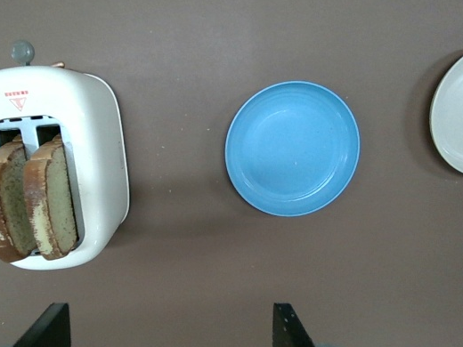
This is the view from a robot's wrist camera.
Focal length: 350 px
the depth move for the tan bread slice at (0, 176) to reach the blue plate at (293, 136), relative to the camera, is farther
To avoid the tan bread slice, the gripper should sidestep right.
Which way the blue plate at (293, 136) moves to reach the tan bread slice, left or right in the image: left.
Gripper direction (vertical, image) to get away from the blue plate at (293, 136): down.
